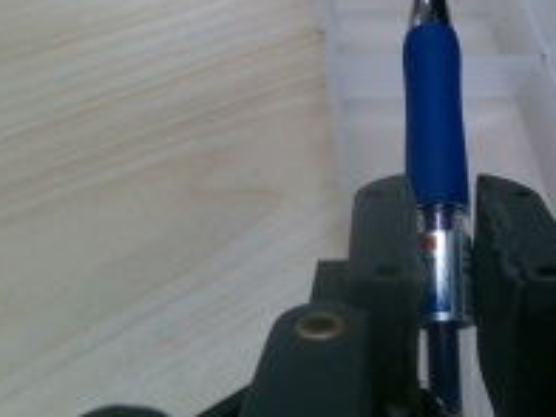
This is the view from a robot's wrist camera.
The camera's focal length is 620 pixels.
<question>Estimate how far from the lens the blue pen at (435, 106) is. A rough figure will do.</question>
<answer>~11 cm</answer>
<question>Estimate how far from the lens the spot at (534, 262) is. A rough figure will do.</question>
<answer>~8 cm</answer>
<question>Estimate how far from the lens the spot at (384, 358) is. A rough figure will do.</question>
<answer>~8 cm</answer>
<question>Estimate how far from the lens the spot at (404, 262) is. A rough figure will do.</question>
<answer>~8 cm</answer>
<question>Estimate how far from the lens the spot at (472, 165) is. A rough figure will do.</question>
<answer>~19 cm</answer>
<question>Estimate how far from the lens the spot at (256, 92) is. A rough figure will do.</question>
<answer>~20 cm</answer>
